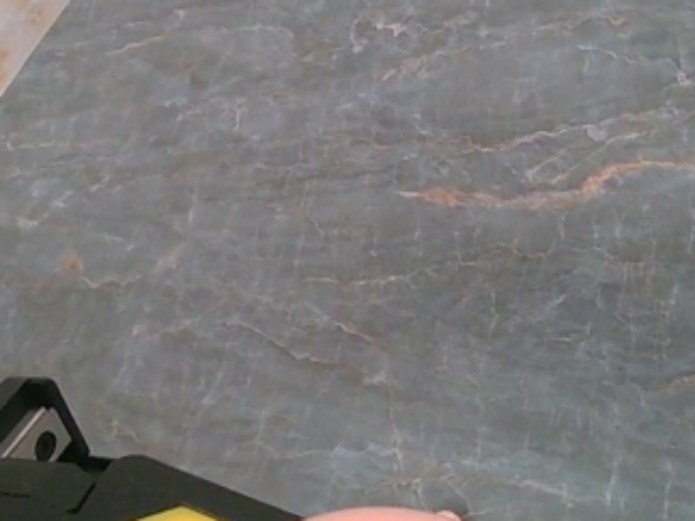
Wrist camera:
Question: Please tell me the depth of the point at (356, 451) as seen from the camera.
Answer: The distance from the camera to the point at (356, 451) is 393 mm.

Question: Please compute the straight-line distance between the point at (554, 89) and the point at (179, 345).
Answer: Taking depth into account, the point at (554, 89) and the point at (179, 345) are 242 mm apart.

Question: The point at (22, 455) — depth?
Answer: The distance between the camera and the point at (22, 455) comes out to 150 mm.

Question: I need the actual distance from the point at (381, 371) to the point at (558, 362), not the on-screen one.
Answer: A straight line from the point at (381, 371) to the point at (558, 362) would be 83 mm long.

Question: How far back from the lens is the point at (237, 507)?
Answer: From where the picture was taken, the point at (237, 507) is about 134 mm away.

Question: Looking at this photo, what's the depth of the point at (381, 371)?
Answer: The distance between the lens and the point at (381, 371) is 407 mm.

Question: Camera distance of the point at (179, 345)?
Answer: The camera is separated from the point at (179, 345) by 460 mm.

